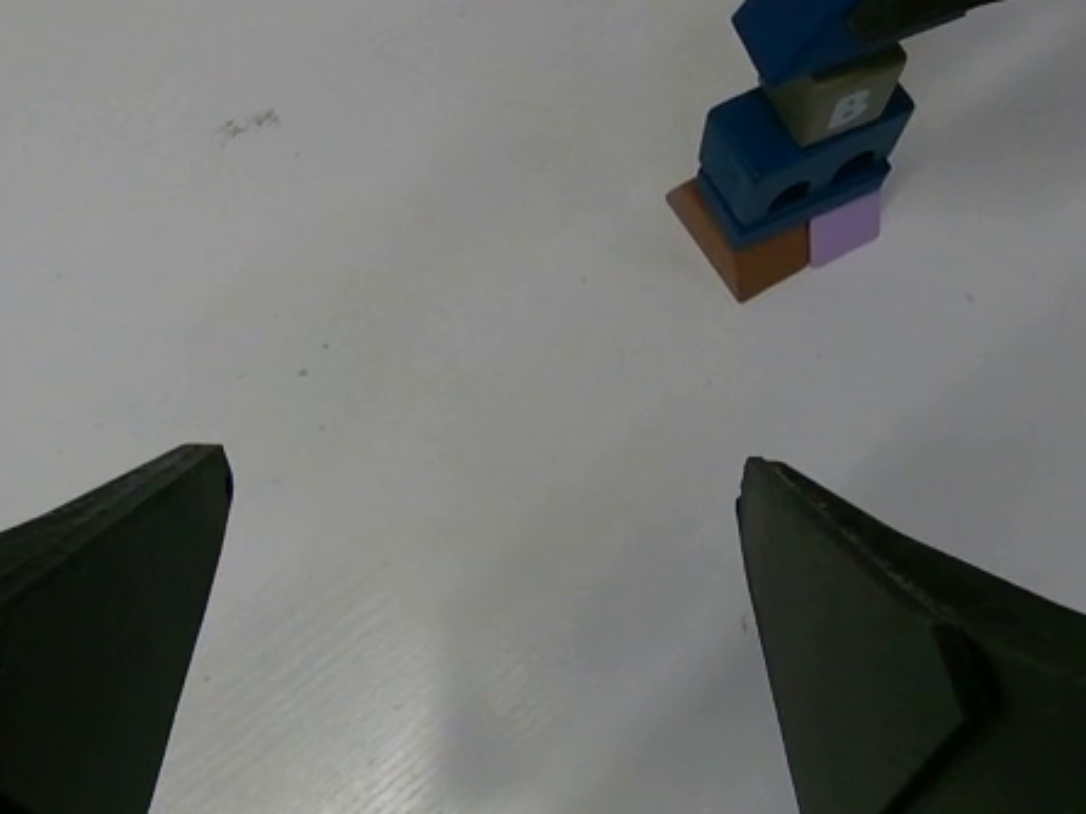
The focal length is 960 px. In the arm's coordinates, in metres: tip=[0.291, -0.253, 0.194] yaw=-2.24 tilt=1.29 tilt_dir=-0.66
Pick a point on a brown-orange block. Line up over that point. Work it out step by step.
Brown-orange block: at (749, 270)
Spot straight below the gripper: (527, 640)
Offset right in the picture ≈ 0.081 m
Offset up in the picture ≈ 0.125 m
Picture right, in the arm's axes = (cos(yaw), sin(yaw)) = (cos(-2.24), sin(-2.24)) = (-0.620, -0.784)
Picture up, in the arm's axes = (-sin(yaw), cos(yaw)) = (0.784, -0.620)
Move = offset right × picture right + offset up × picture up = 0.081 × (-0.620, -0.784) + 0.125 × (0.784, -0.620) = (0.048, -0.141) m
New position = tip + move = (0.291, -0.253) + (0.048, -0.141) = (0.339, -0.394) m
Length of the move = √(0.048² + (-0.141)²) = 0.149 m
Lined up before moving (within 0.02 m)? 0.149 ≥ 0.02, so no
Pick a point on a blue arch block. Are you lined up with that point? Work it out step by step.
Blue arch block: at (793, 32)
Spot straight below the gripper: (527, 640)
Offset right in the picture ≈ 0.078 m
Offset up in the picture ≈ 0.142 m
Picture right, in the arm's axes = (cos(yaw), sin(yaw)) = (cos(-2.24), sin(-2.24)) = (-0.620, -0.784)
Picture up, in the arm's axes = (-sin(yaw), cos(yaw)) = (0.784, -0.620)
Move = offset right × picture right + offset up × picture up = 0.078 × (-0.620, -0.784) + 0.142 × (0.784, -0.620) = (0.063, -0.149) m
New position = tip + move = (0.291, -0.253) + (0.063, -0.149) = (0.354, -0.402) m
Length of the move = √(0.063² + (-0.149)²) = 0.162 m
Lined up (within 0.02 m)? 0.162 ≥ 0.02, so no
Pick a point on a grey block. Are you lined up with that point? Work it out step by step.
Grey block: at (824, 105)
Spot straight below the gripper: (527, 640)
Offset right in the picture ≈ 0.091 m
Offset up in the picture ≈ 0.137 m
Picture right, in the arm's axes = (cos(yaw), sin(yaw)) = (cos(-2.24), sin(-2.24)) = (-0.620, -0.784)
Picture up, in the arm's axes = (-sin(yaw), cos(yaw)) = (0.784, -0.620)
Move = offset right × picture right + offset up × picture up = 0.091 × (-0.620, -0.784) + 0.137 × (0.784, -0.620) = (0.051, -0.156) m
New position = tip + move = (0.291, -0.253) + (0.051, -0.156) = (0.342, -0.409) m
Length of the move = √(0.051² + (-0.156)²) = 0.164 m
Lined up (within 0.02 m)? 0.164 ≥ 0.02, so no
